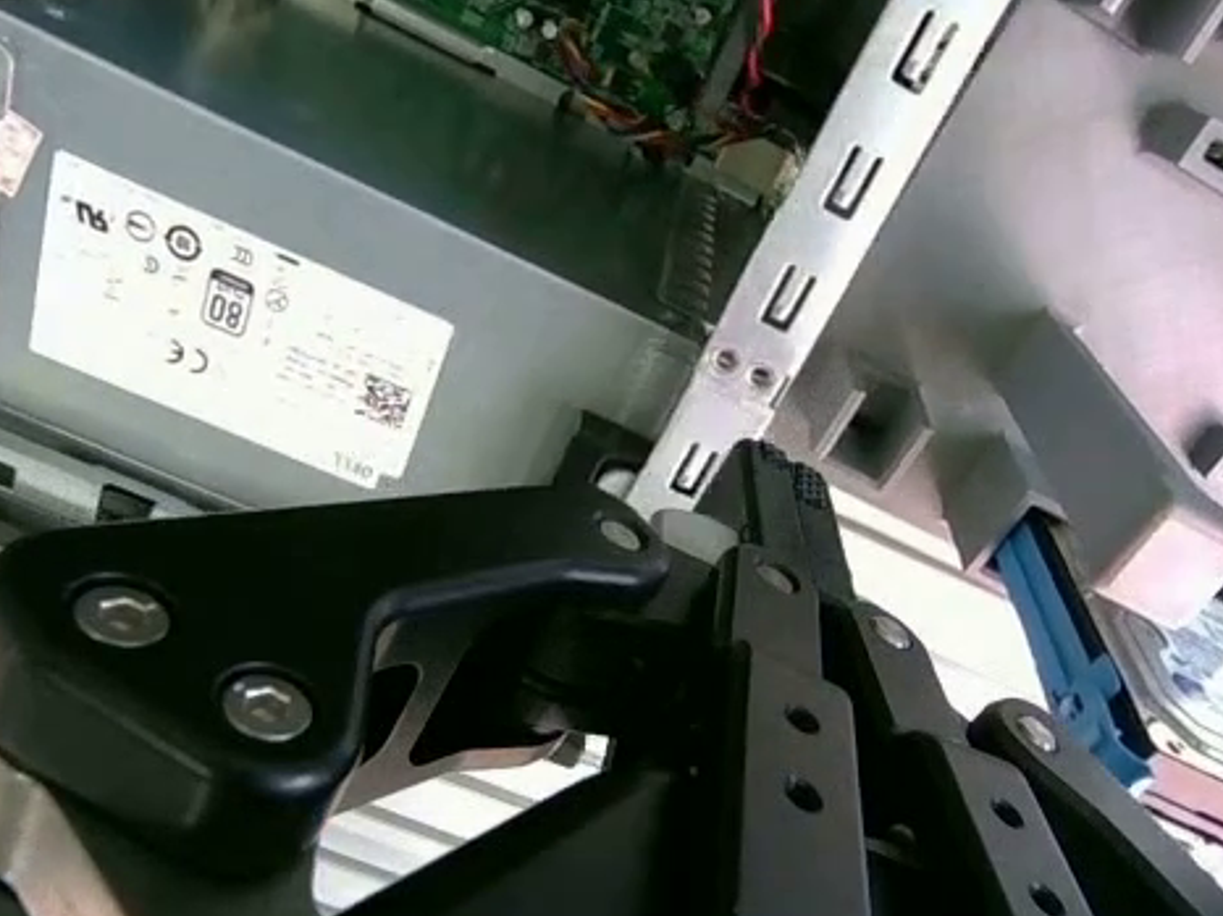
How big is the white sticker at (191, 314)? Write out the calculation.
Physical size ~ 7.7 cm
Edge pixels: (43, 249), (420, 416)
Size in the image = sqrt((420 - 43)**2 + (416 - 249)**2) = 412 px
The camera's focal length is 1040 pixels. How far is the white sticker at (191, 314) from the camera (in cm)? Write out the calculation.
Distance from the camera = focal length * physical size / size in the image = 1040 * 7.7 / 412 = 19.4 cm
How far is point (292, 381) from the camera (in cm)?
20.9
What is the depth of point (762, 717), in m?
0.090
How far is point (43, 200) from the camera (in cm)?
19.2
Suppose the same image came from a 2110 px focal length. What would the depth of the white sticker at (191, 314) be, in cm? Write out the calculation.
Distance from the camera = focal length * physical size / size in the image = 2110 * 7.7 / 412 = 39.4 cm
